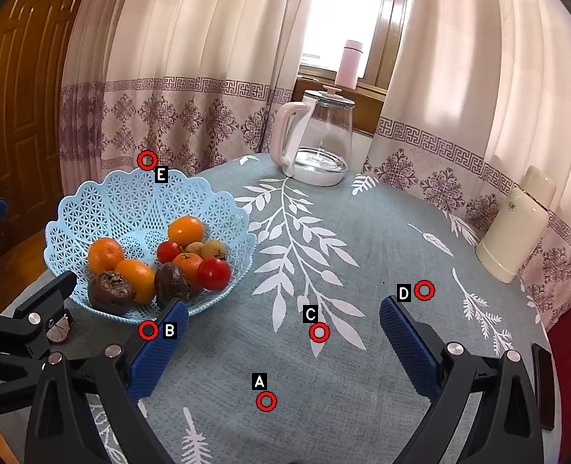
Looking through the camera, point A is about 14.8 cm away.
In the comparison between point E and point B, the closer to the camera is point B.
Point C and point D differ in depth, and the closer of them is point C.
